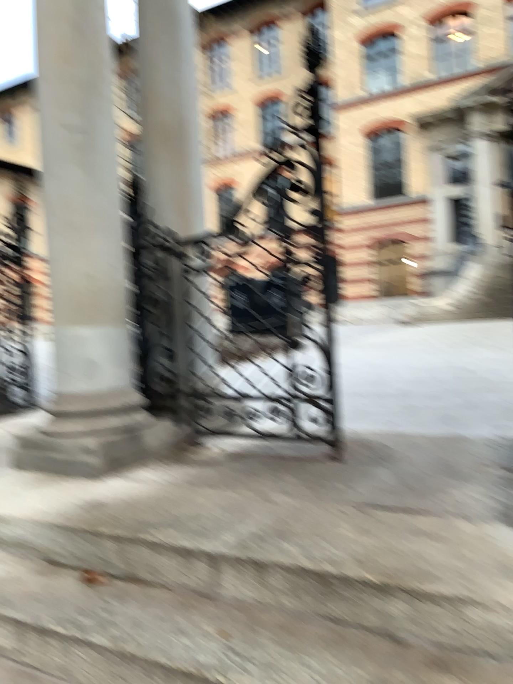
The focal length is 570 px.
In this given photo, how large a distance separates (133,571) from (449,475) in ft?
4.00

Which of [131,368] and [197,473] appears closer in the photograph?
[197,473]

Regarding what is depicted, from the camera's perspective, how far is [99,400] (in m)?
2.64

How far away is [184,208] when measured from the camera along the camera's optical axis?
3322 mm

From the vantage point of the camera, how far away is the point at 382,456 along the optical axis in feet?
8.30

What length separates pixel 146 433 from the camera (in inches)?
114

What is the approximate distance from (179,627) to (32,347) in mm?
3765

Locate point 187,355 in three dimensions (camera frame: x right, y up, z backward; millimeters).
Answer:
(-400, -122, -3336)

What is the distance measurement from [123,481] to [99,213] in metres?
1.24

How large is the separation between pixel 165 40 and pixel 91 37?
0.71m

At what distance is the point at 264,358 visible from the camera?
9.18 ft

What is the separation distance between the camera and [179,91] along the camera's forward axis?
3316 mm

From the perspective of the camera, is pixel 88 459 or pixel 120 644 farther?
pixel 88 459

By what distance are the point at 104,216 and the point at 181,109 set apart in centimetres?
101

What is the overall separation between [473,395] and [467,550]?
2.66m

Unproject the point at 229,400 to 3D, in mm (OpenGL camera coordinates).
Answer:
(-139, -362, -3109)

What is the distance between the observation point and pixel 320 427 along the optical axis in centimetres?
273

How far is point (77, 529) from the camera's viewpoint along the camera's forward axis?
1.95 metres

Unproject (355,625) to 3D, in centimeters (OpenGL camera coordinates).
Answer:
(25, -73, -143)

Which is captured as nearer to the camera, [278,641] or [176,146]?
[278,641]

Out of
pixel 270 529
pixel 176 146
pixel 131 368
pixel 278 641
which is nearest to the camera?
pixel 278 641

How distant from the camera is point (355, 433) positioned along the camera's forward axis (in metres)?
3.07

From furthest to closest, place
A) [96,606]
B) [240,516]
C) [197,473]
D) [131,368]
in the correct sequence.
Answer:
[131,368] > [197,473] > [240,516] > [96,606]
